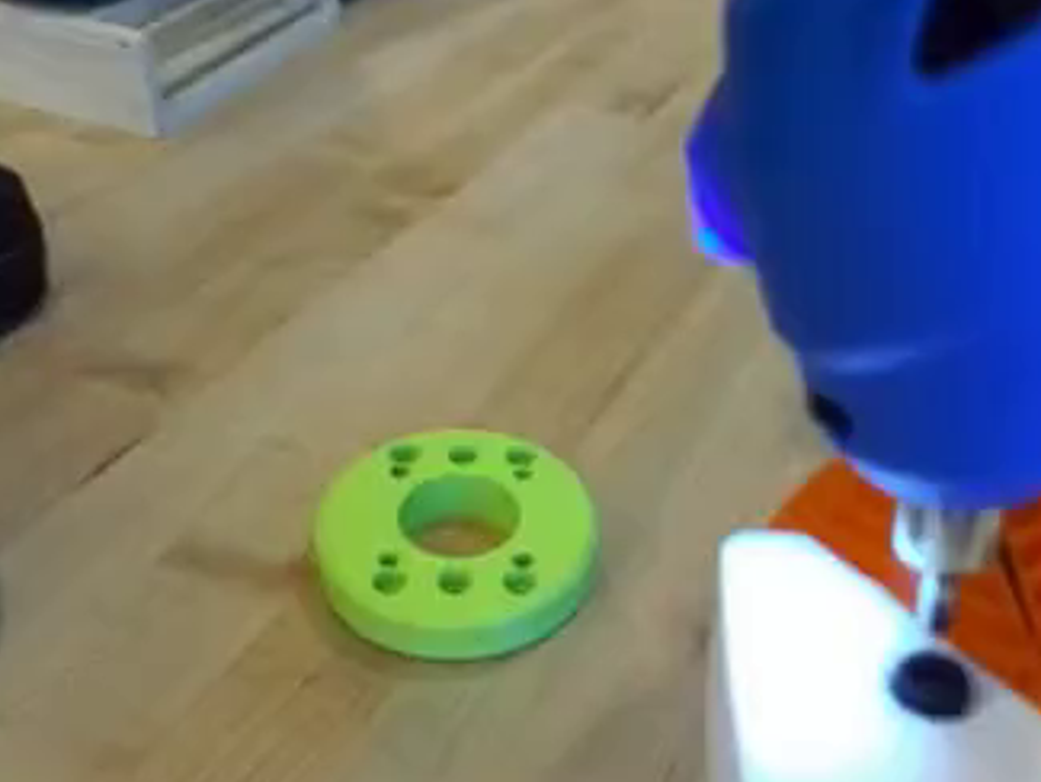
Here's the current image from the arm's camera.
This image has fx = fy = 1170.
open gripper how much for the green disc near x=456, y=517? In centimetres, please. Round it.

That'd be about 9 centimetres.

